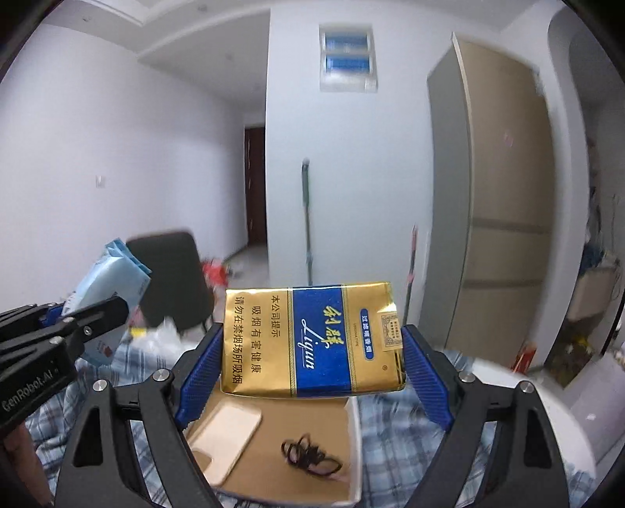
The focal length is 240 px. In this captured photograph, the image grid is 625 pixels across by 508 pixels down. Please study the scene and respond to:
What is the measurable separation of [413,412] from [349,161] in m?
1.209

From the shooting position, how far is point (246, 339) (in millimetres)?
105

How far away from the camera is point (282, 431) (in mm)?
278

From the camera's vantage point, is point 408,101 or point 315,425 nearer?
point 315,425

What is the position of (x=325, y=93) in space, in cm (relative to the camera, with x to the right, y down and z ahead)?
(8.0, -94.6, 111.4)

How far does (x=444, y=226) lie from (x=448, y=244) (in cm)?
10.1

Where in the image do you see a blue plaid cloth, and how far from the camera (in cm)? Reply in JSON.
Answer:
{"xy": [391, 422], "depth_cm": 28.0}

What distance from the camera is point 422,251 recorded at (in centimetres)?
129.6

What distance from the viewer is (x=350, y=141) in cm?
118.3

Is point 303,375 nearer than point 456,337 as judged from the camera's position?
Yes

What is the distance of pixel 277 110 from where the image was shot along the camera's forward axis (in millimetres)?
1177

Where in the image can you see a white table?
(569, 430)

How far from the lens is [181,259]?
97.5 cm

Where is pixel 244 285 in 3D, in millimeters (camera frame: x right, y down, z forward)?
(-767, 285, 2687)

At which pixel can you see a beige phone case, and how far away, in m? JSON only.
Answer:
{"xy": [227, 442], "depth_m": 0.247}

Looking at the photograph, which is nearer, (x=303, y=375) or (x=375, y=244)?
(x=303, y=375)

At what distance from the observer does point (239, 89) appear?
2.493 metres

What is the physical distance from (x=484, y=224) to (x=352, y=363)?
3.081ft

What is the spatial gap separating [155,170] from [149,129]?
1.377ft

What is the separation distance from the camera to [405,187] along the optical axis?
121.2 centimetres
